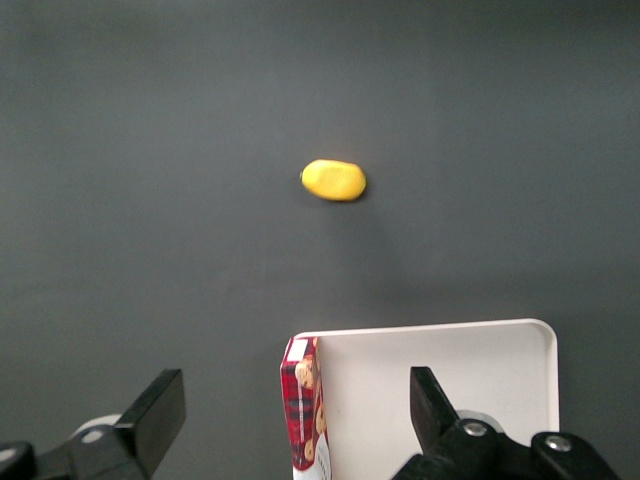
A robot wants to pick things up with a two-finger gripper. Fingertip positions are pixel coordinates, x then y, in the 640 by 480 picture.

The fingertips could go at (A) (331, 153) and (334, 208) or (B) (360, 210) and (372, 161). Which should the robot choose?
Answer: A

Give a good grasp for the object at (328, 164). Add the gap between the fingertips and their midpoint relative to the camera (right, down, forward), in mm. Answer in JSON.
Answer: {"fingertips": [[332, 207], [336, 155]], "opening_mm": 70, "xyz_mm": [16, -87, 528]}

